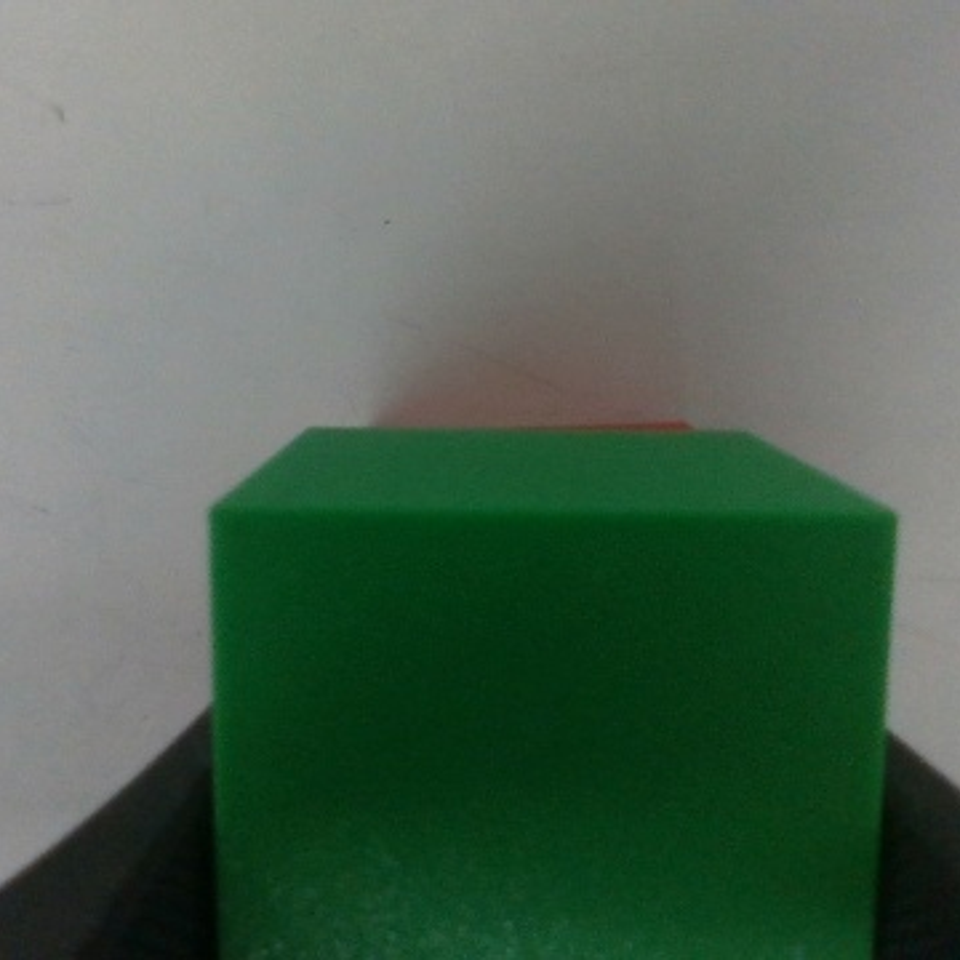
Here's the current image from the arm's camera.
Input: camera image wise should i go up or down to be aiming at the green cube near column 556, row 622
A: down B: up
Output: B: up
